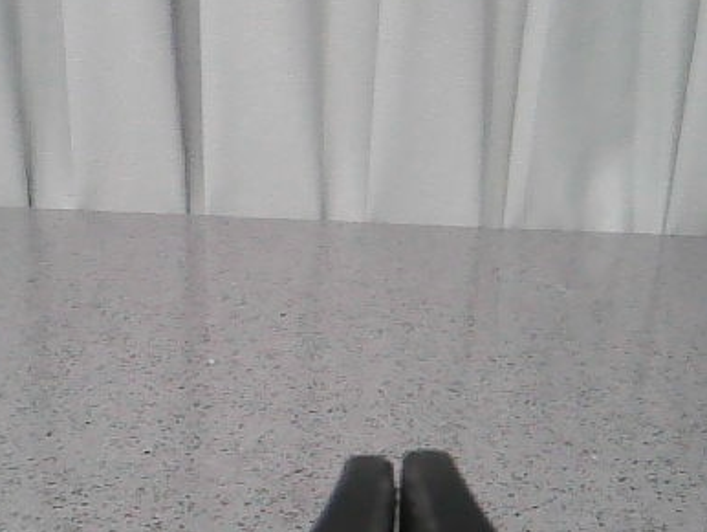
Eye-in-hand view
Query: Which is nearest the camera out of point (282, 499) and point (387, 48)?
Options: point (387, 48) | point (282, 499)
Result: point (282, 499)
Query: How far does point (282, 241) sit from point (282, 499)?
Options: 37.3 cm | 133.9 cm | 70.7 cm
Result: 37.3 cm
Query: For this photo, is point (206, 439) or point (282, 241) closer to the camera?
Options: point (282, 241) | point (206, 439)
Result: point (206, 439)
